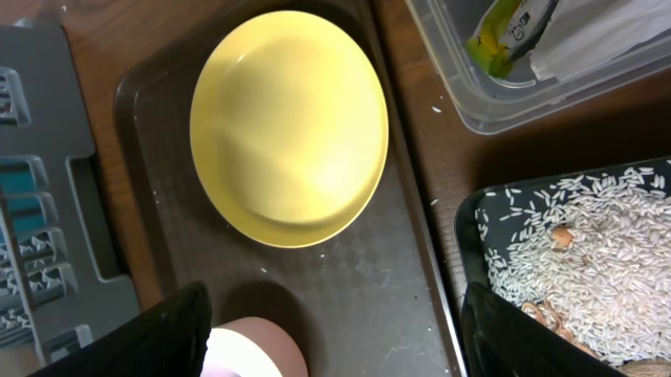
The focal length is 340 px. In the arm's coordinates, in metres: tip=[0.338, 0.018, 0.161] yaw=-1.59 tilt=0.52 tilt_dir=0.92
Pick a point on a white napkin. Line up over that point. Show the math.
White napkin: pixel (598, 27)
Spot straight below the gripper: (431, 208)
Offset right in the image ~ 0.080 m
Offset up in the image ~ 0.102 m
Image right, in the arm's axes = (cos(yaw), sin(yaw)) = (cos(-1.59), sin(-1.59)) = (-0.019, -1.000)
Image up, in the arm's axes = (-sin(yaw), cos(yaw)) = (1.000, -0.019)
Move = offset right * image right + offset up * image up = 0.080 * (-0.019, -1.000) + 0.102 * (1.000, -0.019) = (0.100, -0.082) m
New position = tip + move = (0.338, 0.018) + (0.100, -0.082) = (0.438, -0.064) m
Distance to move = sqrt(0.100**2 + (-0.082)**2) = 0.129 m
Lined up before the move (within 0.02 m)? 0.129 >= 0.02, so no
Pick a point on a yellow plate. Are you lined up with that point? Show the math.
Yellow plate: pixel (289, 130)
Spot straight below the gripper: (431, 208)
Offset right in the image ~ -0.116 m
Offset up in the image ~ 0.056 m
Image right, in the arm's axes = (cos(yaw), sin(yaw)) = (cos(-1.59), sin(-1.59)) = (-0.019, -1.000)
Image up, in the arm's axes = (-sin(yaw), cos(yaw)) = (1.000, -0.019)
Move = offset right * image right + offset up * image up = -0.116 * (-0.019, -1.000) + 0.056 * (1.000, -0.019) = (0.058, 0.115) m
New position = tip + move = (0.338, 0.018) + (0.058, 0.115) = (0.396, 0.133) m
Distance to move = sqrt(0.058**2 + 0.115**2) = 0.129 m
Lined up (within 0.02 m)? 0.129 >= 0.02, so no
